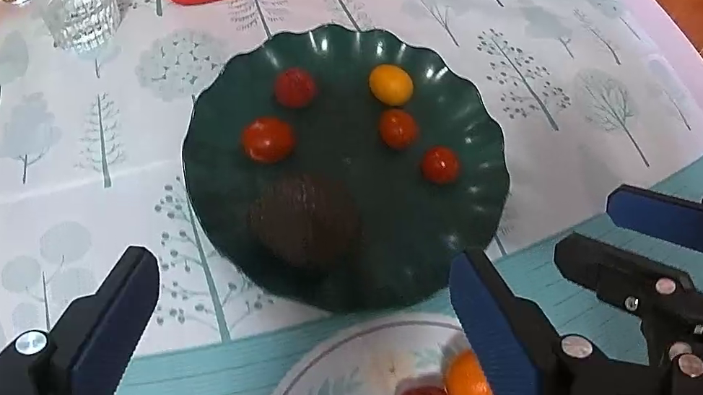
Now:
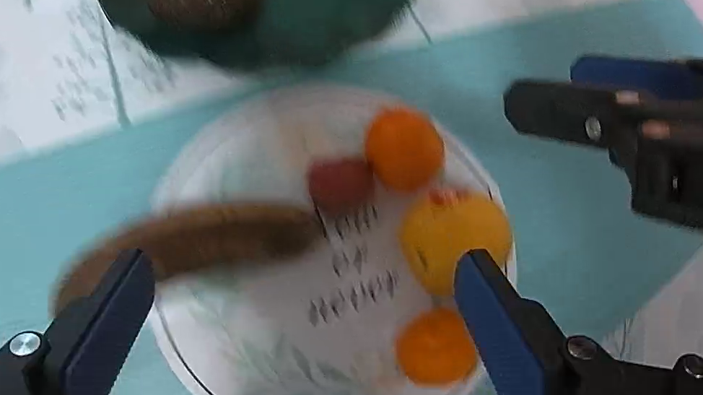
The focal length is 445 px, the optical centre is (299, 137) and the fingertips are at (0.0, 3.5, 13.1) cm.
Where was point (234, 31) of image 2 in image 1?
[333, 269]
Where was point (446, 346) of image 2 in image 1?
out of view
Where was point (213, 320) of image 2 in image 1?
out of view
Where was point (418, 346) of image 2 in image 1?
out of view
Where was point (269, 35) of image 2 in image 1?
[366, 273]
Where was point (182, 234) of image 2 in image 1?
out of view
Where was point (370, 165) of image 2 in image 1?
[448, 394]
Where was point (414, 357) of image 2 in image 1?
out of view
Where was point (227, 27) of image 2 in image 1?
[328, 267]
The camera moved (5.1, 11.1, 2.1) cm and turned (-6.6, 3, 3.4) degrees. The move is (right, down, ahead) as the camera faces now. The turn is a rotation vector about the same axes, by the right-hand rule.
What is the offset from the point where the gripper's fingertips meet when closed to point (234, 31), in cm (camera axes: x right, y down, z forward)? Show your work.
In image 1: (333, 269)
Lens distortion: small
Without the rotation = (333, 269) rotated by (6.6, -3, -3.4) degrees = (315, 213)
Shift in y = 213 - 31 = 182 px
Pixels from centre = 213 - 137 = 76 px
Depth = (focal length * move down - pixels from centre * move ahead) / shift = (445 * 11.1 - 76 * 2.1) / 182 = (4939.5 - 159.6) / 182 = 4779.9 / 182 = 26.3 cm
Right of the camera ~ -3.9 cm
Down from the camera ~ -6.5 cm
Offset = (right, down, depth) - fingertips = (-3.9, -6.5, 26.3) - (0.0, 3.5, 13.1) = (-3.9, -10.0, 13.2) cm
Is that point where the fingertips would close? no
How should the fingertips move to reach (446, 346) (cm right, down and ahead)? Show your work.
In image 1: out of view, so can't triangulate
Depth by eye ~ 17.4 cm
Right of the camera ~ 6.5 cm
Down from the camera ~ 9.3 cm
Offset = (right, down, depth) - fingertips = (6.5, 9.3, 17.4) - (0.0, 3.5, 13.1) = (6.5, 5.8, 4.3) cm
Is that point where the fingertips would close? no
